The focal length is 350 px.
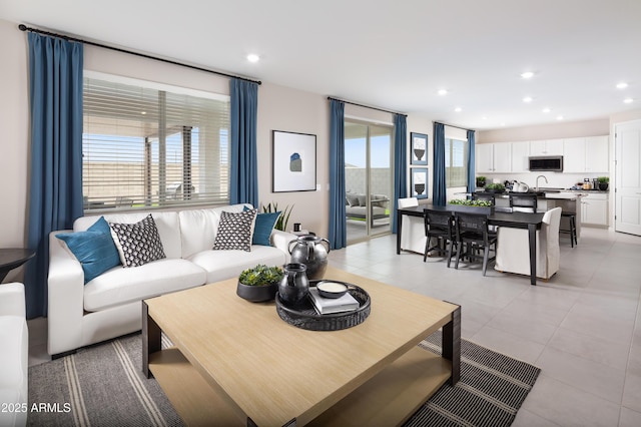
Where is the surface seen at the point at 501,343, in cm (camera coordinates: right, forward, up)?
(134, 262, -96)

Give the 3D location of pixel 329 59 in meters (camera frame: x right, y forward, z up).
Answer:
(0.10, 4.02, 1.75)

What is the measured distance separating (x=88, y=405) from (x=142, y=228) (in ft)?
5.25

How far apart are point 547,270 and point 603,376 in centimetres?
210

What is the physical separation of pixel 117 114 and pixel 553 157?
936 cm

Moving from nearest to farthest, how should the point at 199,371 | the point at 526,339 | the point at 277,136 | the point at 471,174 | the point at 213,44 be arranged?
the point at 199,371 → the point at 526,339 → the point at 213,44 → the point at 277,136 → the point at 471,174

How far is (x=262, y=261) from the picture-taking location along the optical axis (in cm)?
355

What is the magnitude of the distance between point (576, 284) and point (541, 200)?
117 inches

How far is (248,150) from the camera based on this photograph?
4.57 meters

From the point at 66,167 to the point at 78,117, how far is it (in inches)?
18.8

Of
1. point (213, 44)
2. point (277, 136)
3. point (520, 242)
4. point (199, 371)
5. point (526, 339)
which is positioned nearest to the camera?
point (199, 371)

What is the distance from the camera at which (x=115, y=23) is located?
120 inches

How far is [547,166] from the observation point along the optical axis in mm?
8812

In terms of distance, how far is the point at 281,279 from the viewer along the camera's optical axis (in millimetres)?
2043

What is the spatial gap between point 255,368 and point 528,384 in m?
1.67

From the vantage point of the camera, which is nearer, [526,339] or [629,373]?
[629,373]

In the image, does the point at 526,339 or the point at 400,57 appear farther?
the point at 400,57

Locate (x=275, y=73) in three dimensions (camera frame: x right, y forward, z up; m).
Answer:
(-0.57, 4.50, 1.79)

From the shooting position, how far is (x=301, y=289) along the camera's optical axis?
1958mm

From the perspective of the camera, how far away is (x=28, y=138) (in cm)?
312

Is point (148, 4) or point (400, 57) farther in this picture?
point (400, 57)

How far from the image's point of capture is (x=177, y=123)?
4078 millimetres

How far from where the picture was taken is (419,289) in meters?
3.87
